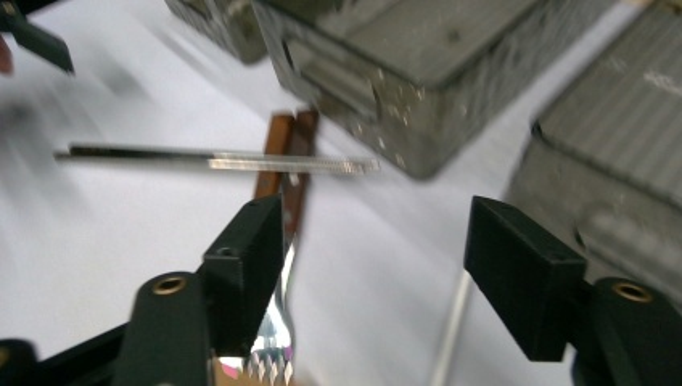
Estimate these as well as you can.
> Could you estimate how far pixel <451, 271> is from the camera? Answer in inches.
Maybe 7.2 in.
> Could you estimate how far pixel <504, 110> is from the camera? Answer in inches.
Maybe 9.3 in.
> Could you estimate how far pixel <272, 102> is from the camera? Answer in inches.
Maybe 10.7 in.
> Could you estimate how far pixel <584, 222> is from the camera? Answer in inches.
Maybe 5.6 in.
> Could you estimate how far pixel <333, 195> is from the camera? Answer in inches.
Maybe 8.6 in.
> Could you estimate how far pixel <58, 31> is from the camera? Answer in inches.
Maybe 14.9 in.
